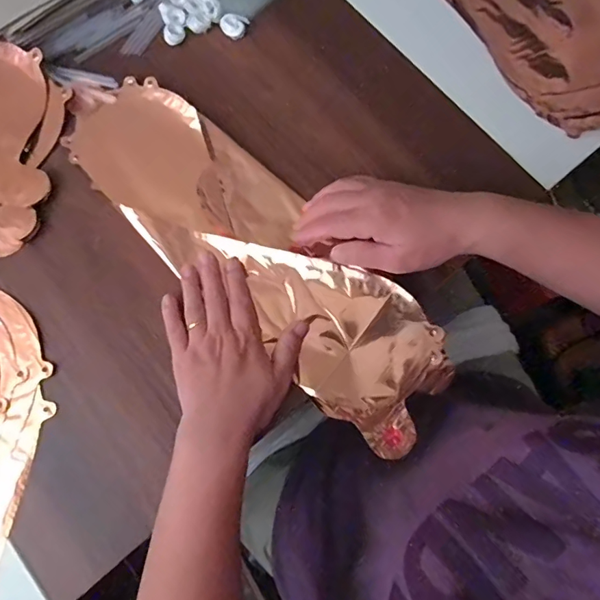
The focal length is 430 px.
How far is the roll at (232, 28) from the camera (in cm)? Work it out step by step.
Opposite edges: (219, 20), (246, 32)
Real size ≈ 3.1 cm
Apparent size = √((246 − 219)² + (32 − 20)²) = 30 px
Distance from the camera = focal length × real size / apparent size = 430 × 3.1 / 30 = 44.4 cm
